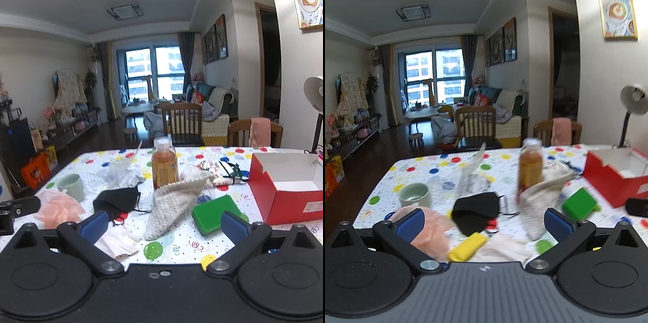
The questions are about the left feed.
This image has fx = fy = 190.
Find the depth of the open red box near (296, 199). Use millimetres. 325 millimetres.
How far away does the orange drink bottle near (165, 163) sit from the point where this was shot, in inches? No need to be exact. 17 inches.
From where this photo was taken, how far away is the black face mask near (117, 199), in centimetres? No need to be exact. 50 centimetres.
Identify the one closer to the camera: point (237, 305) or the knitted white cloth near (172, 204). Point (237, 305).
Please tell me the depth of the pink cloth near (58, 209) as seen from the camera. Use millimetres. 382 millimetres.
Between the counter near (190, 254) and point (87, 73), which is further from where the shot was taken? Point (87, 73).
